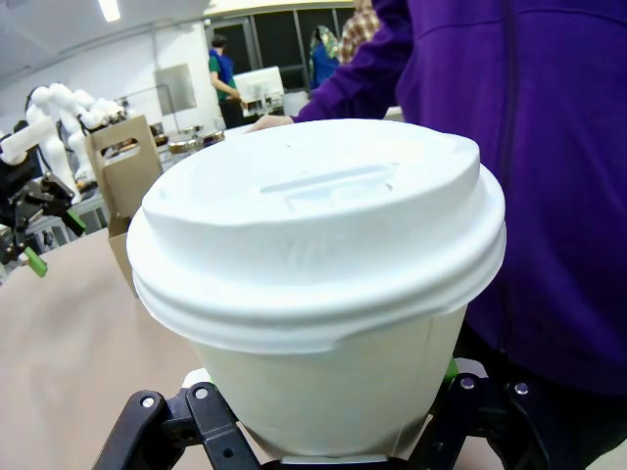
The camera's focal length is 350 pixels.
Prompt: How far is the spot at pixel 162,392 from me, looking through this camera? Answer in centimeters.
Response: Looks like 28.2 cm.

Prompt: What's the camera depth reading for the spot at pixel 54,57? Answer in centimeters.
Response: Around 431.1 cm.

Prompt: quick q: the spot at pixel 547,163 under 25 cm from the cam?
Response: Yep.

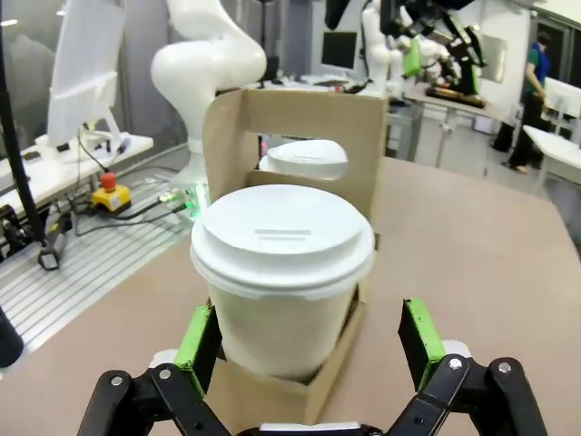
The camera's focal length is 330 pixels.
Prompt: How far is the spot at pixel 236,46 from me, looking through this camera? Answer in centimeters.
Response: Looks like 59.7 cm.

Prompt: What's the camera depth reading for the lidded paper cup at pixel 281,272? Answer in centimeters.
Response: Around 13.0 cm.

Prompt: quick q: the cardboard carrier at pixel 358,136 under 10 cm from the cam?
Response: Nope.

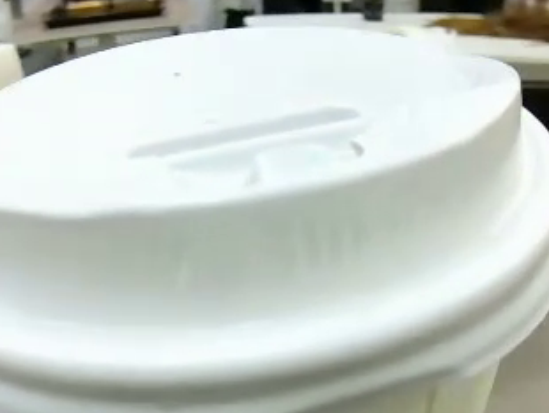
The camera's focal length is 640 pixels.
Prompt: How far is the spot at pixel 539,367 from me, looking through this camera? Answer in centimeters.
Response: Looks like 179.5 cm.

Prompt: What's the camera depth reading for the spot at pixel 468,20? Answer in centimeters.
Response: Around 191.0 cm.

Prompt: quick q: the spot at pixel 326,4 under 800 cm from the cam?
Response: Yep.

